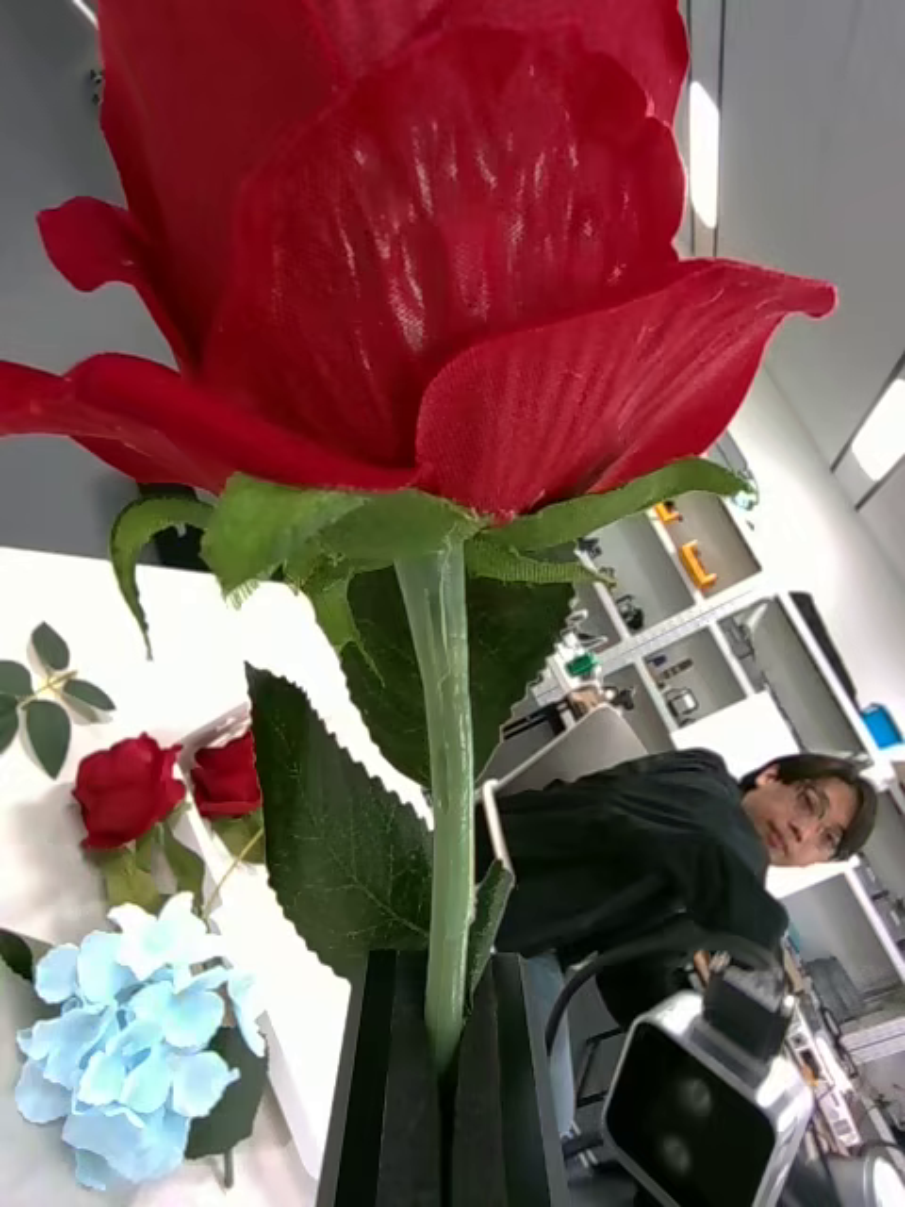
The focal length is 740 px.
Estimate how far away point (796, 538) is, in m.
5.412
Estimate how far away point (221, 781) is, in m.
0.624
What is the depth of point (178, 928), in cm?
41.7
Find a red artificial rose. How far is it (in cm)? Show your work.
Pixel: (127, 789)
Edge pixels: (120, 743), (138, 835)
Size in pixels = √((138 - 120)² + (835 - 743)²) = 94 px
True size ≈ 6.4 cm
Depth = focal length × true size / size in pixels = 740 × 6.4 / 94 = 50.4 cm
